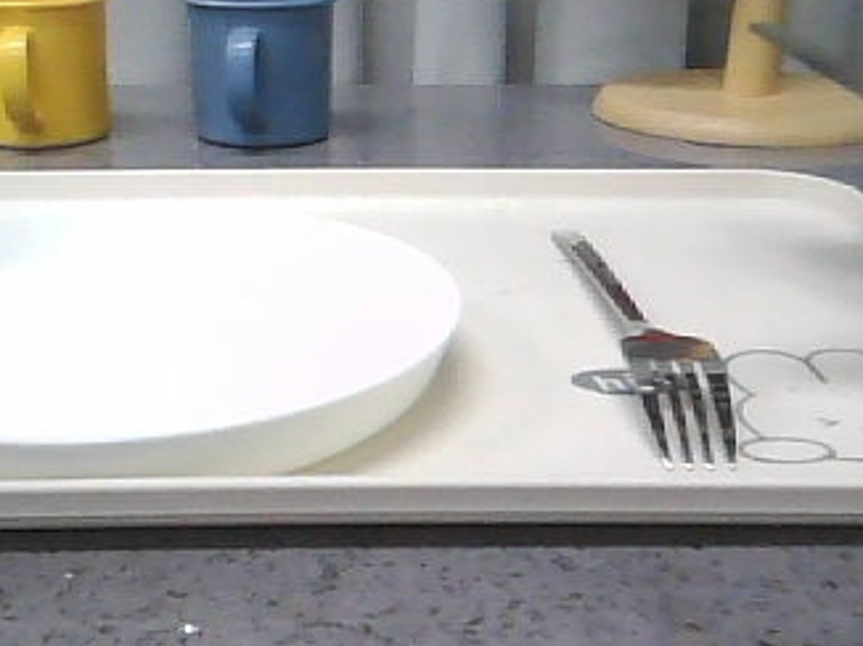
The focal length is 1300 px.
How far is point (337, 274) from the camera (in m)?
0.409
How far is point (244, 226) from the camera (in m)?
0.426
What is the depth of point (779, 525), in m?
0.276
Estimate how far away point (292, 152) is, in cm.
61.7
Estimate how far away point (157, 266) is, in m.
0.427
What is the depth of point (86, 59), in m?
0.606
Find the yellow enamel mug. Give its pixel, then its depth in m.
(33, 51), 0.589 m
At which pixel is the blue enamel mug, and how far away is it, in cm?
(260, 48), 59.3 cm
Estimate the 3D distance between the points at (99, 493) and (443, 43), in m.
0.561
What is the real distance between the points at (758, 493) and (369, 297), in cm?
16.1
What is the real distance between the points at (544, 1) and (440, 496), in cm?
59.7
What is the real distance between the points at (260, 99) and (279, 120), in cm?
1.5
